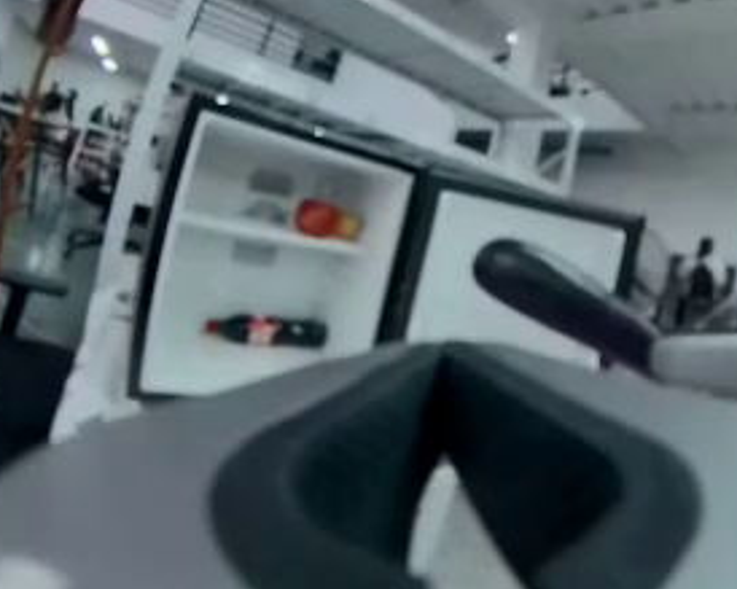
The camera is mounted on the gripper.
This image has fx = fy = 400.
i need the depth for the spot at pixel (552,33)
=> Around 2.183 m
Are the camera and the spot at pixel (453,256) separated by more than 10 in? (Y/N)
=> Y
